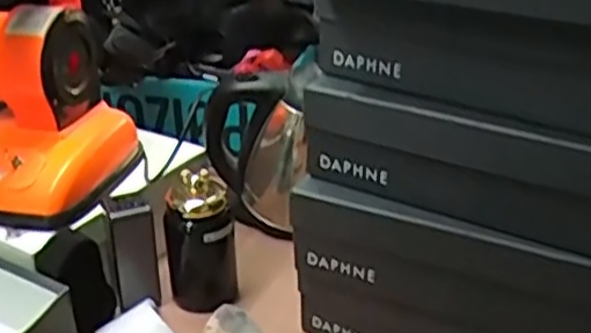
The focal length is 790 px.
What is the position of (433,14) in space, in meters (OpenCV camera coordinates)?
(0.108, -0.119, 0.625)

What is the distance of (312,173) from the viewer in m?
0.769

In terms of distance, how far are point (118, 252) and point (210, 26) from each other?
42.4 centimetres

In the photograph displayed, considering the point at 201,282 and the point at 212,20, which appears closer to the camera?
the point at 201,282

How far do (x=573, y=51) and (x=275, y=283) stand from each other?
0.439 metres

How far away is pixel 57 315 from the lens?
77.1cm

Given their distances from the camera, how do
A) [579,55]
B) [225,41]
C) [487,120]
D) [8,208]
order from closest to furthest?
1. [579,55]
2. [487,120]
3. [8,208]
4. [225,41]

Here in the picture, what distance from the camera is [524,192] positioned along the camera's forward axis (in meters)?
0.653

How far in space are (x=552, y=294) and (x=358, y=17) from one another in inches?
11.30

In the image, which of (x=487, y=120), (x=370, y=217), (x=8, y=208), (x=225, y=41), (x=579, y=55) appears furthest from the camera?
(x=225, y=41)

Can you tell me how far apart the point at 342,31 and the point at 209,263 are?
0.320 m

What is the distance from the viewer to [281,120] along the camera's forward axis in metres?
0.911

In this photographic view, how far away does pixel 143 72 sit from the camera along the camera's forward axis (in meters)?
1.124

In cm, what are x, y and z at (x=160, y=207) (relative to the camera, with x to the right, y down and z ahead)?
(-14.6, 4.4, 84.6)

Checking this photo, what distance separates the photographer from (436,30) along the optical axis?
63.4 cm

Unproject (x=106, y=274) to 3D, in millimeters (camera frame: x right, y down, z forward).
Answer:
(-205, 117, 844)

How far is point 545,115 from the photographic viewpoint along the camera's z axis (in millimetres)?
698

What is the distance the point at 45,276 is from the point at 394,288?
1.137 feet

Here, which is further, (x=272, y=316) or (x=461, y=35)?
(x=272, y=316)

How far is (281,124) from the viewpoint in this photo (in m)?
0.922

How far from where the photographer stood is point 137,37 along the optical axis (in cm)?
110.7

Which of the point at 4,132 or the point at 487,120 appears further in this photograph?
the point at 4,132

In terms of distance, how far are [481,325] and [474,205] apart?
0.383ft
